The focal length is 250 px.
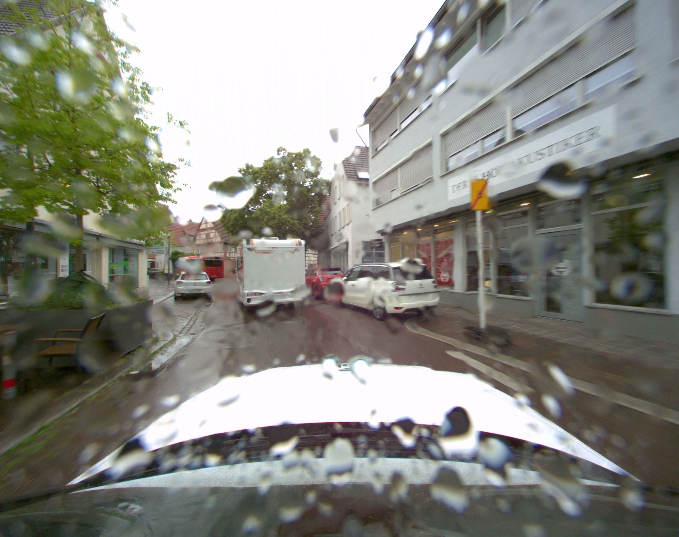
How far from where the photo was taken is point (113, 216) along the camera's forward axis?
178 inches

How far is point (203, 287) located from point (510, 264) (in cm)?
1345

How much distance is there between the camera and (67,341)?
381 cm

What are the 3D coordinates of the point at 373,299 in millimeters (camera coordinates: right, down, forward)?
(882, 969, 7583)

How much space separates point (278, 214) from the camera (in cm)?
1891

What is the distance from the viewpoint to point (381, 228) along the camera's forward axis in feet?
41.0

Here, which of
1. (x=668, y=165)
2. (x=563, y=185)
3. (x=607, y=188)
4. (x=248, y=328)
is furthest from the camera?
(x=248, y=328)

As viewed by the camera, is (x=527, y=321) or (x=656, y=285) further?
(x=527, y=321)

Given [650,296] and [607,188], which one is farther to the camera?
[607,188]

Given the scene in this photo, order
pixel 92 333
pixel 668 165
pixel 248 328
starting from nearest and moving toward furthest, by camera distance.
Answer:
pixel 92 333 → pixel 668 165 → pixel 248 328

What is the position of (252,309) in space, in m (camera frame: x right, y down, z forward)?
(-3.10, 1.42, 8.63)

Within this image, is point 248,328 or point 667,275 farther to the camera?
point 248,328

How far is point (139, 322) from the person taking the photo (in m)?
4.88

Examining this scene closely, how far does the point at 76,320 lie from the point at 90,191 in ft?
6.45

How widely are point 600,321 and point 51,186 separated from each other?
33.5ft

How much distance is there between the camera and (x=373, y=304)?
749 centimetres

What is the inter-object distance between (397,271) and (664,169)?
5.30m

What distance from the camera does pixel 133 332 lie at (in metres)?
4.59

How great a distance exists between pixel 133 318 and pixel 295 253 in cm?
527

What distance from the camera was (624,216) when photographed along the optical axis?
864 cm

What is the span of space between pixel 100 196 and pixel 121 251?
12.8m

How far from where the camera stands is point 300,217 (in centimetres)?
2371

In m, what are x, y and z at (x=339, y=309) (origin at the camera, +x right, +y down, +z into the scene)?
(-0.17, 1.51, 9.19)
